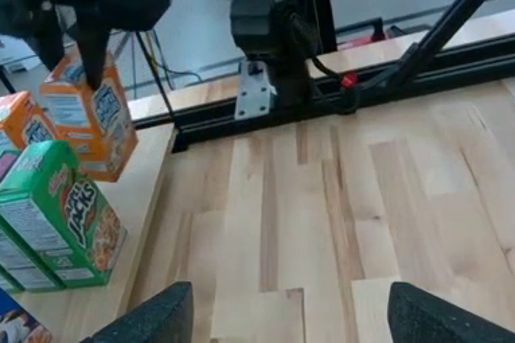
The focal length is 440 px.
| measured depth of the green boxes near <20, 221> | 35 cm |
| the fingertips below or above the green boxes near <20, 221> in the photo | below |
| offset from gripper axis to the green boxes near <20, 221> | 20 cm to the left and 6 cm down |
